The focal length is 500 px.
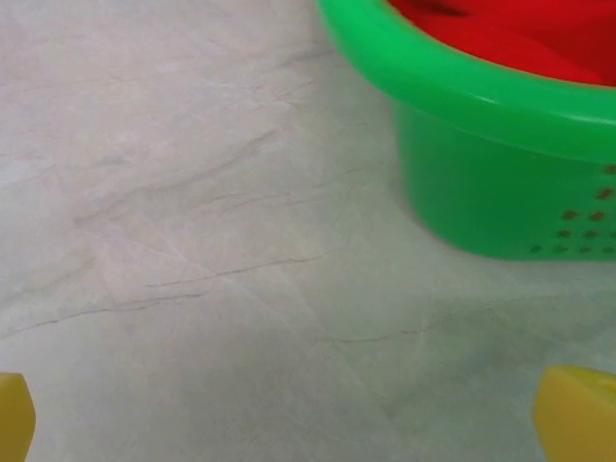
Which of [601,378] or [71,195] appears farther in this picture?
[71,195]

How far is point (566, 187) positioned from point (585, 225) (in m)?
0.03

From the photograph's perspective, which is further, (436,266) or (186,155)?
(186,155)

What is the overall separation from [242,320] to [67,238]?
3.19 inches

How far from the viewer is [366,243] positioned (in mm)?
189

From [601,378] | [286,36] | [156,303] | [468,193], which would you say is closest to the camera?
[601,378]

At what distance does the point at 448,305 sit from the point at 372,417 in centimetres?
4.6

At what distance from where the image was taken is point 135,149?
22.2 cm

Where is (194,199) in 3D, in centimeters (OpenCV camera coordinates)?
(-4.7, -1.3, 20.4)

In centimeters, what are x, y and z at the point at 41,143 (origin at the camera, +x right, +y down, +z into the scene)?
(-12.5, -4.1, 22.6)

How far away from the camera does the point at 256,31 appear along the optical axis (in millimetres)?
274

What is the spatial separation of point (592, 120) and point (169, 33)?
0.810 feet

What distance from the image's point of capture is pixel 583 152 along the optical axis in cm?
8.7

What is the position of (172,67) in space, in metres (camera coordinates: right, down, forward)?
(-0.072, -0.086, 0.257)

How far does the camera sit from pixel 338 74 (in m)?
0.25

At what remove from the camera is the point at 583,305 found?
0.17m

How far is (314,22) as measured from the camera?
27.6 cm

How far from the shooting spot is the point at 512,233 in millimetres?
158

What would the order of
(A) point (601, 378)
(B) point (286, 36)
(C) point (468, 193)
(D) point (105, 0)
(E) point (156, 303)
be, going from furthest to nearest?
1. (D) point (105, 0)
2. (B) point (286, 36)
3. (E) point (156, 303)
4. (C) point (468, 193)
5. (A) point (601, 378)

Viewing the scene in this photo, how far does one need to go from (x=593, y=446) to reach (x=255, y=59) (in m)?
0.23

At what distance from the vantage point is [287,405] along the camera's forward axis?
0.15 metres

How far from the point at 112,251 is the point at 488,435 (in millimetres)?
142
